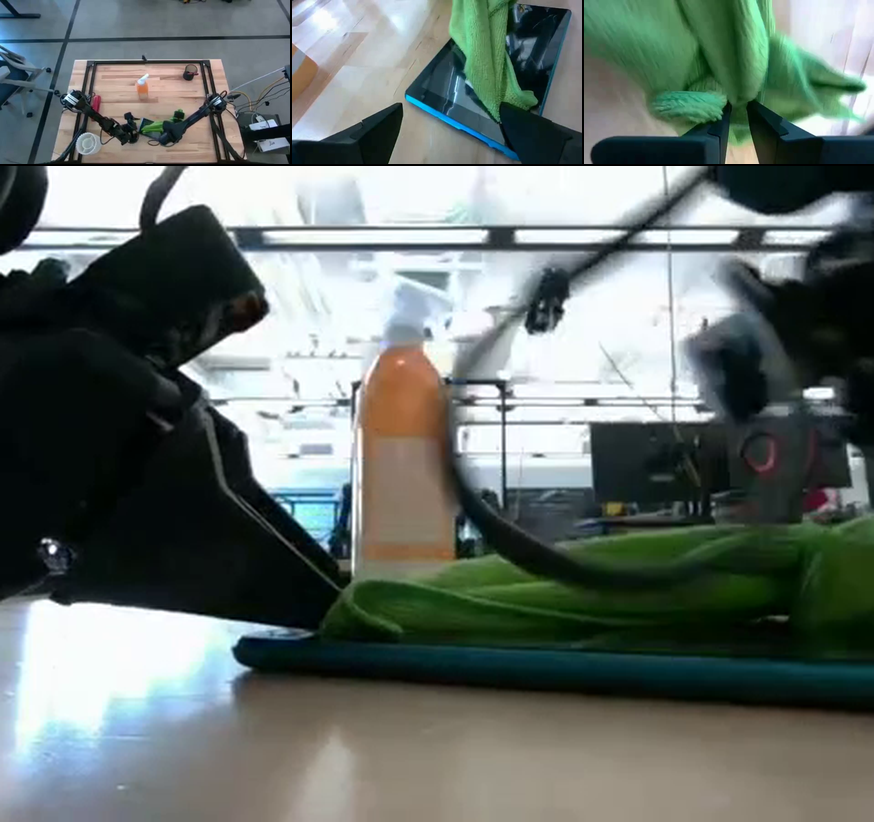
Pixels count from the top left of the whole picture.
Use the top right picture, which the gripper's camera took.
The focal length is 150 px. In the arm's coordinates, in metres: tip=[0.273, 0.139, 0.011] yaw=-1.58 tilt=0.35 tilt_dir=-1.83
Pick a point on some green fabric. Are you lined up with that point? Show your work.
Green fabric: at (733, 50)
Where the gripper would land: (742, 106)
Gap right in the image ≈ -0.006 m
Gap up in the image ≈ 0.040 m
Image right, in the arm's axes = (cos(yaw), sin(yaw)) = (cos(-1.58), sin(-1.58)) = (-0.009, -1.000)
Image up, in the arm's axes = (-sin(yaw), cos(yaw)) = (1.000, -0.009)
Move = gap right × image right + gap up × image up = -0.006 × (-0.009, -1.000) + 0.040 × (1.000, -0.009) = (0.040, 0.006) m
Goal = tip + move = (0.273, 0.139) + (0.040, 0.006) = (0.313, 0.145) m
Distance to move = √(0.040² + 0.006²) = 0.040 m
Lined up (within 0.02 m)? 0.040 ≥ 0.02, so no
